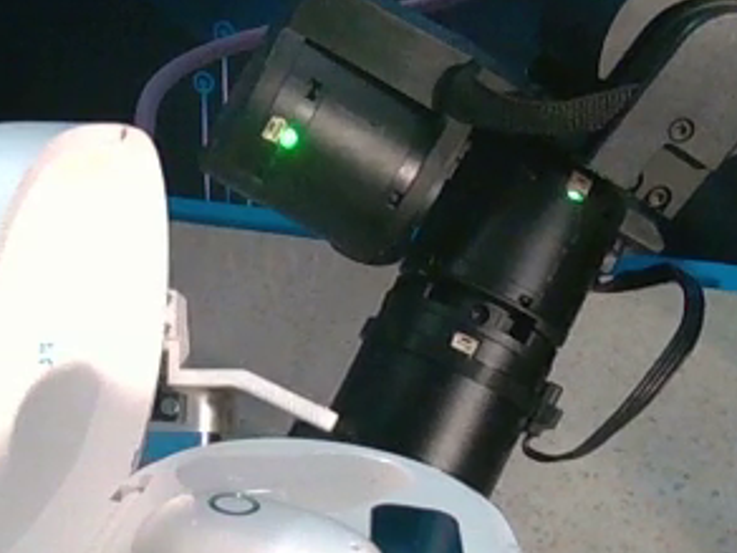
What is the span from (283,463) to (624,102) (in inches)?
7.33

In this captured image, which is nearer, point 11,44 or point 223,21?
point 223,21

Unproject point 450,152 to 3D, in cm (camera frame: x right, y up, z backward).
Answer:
(2.2, 3.4, -28.1)

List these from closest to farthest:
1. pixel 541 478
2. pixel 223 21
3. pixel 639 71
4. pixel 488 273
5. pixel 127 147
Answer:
pixel 127 147, pixel 639 71, pixel 488 273, pixel 541 478, pixel 223 21

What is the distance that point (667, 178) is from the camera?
26.8 cm

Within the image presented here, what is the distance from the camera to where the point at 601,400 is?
1.707 ft

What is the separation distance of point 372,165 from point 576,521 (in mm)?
224

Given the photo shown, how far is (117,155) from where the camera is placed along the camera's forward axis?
0.308 feet

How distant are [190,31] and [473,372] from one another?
539mm

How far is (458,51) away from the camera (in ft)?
0.894

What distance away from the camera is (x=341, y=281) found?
64.8 centimetres

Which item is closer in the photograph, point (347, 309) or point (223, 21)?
point (347, 309)

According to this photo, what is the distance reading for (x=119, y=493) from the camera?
87 millimetres

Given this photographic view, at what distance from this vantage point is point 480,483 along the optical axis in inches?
11.23

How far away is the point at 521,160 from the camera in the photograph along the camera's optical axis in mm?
290

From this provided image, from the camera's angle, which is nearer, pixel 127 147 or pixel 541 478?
pixel 127 147

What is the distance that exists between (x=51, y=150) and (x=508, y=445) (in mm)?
236

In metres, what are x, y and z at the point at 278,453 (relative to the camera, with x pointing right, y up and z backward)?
(-0.009, -0.018, -0.100)

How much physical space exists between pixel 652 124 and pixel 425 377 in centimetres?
9.1

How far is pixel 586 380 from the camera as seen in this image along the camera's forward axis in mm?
539

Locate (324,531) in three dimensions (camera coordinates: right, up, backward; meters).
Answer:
(-0.003, -0.019, -0.072)

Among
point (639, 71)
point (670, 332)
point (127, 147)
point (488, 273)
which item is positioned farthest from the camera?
point (670, 332)

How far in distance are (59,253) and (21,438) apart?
0.059ft
